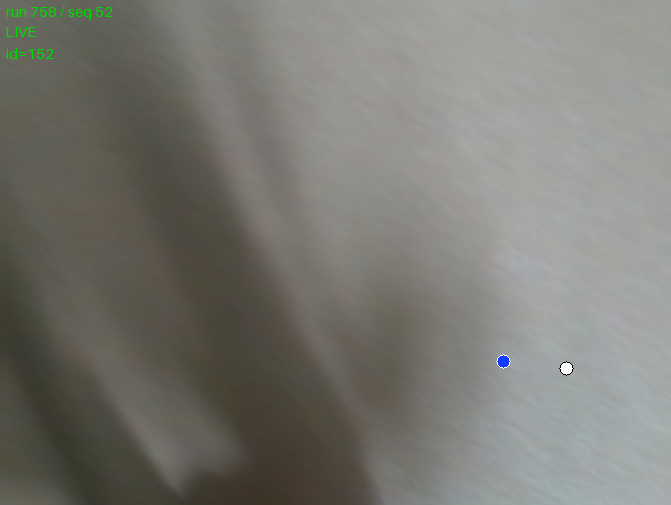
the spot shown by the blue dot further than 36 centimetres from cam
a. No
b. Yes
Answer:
a. No
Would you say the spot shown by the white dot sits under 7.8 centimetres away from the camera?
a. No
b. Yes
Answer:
a. No
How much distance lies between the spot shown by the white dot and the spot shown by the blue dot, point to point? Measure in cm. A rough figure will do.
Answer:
1 centimetre
